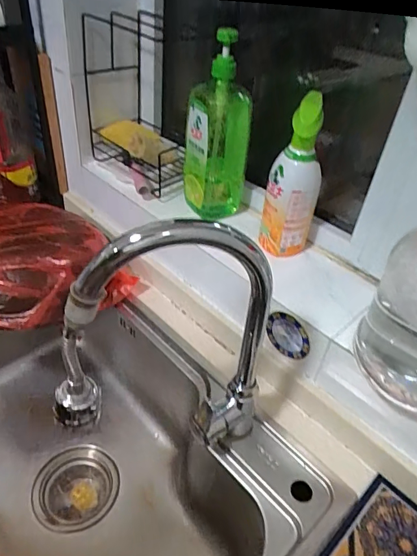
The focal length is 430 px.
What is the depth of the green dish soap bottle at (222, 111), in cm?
70.7
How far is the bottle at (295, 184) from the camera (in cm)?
62.6
